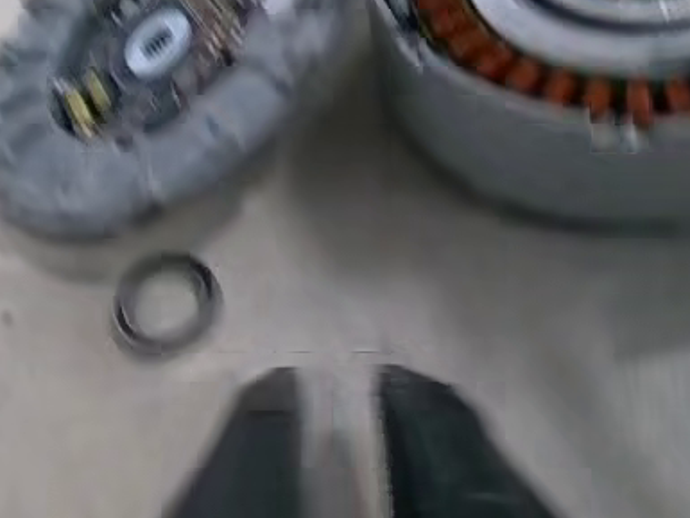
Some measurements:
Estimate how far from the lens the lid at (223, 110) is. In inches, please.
4.9
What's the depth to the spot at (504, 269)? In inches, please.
4.9
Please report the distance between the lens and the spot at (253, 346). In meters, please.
0.123
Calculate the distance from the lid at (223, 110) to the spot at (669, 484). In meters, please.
0.093
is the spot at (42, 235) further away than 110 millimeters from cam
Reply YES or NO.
YES
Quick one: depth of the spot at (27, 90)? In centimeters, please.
14.4
